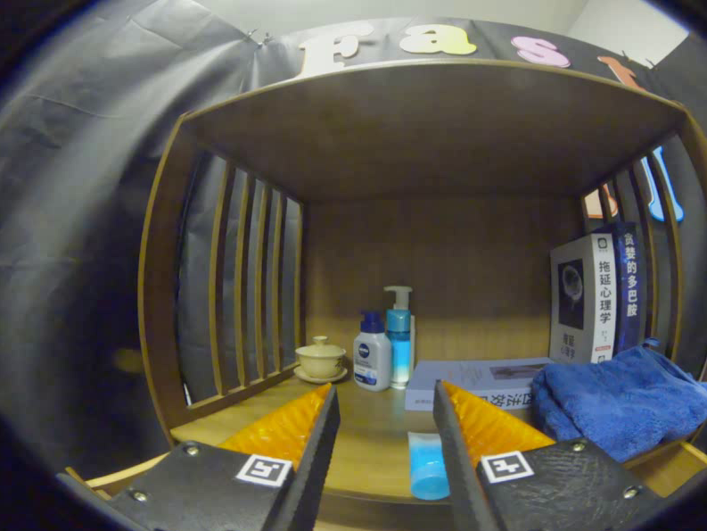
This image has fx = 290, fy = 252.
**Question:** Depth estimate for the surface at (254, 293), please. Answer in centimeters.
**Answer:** It's 44.6 centimeters away.

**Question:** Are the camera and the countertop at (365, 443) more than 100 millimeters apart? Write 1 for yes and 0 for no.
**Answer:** 1

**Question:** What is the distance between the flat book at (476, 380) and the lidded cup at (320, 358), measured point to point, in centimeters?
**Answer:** Around 23.4 centimeters, point to point.

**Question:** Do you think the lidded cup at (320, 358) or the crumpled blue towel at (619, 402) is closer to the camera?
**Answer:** The crumpled blue towel is the nearer one.

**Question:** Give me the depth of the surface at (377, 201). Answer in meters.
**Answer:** Roughly 0.566 meters.

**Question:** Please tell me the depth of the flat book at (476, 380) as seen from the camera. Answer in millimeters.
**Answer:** Approximately 346 millimeters.

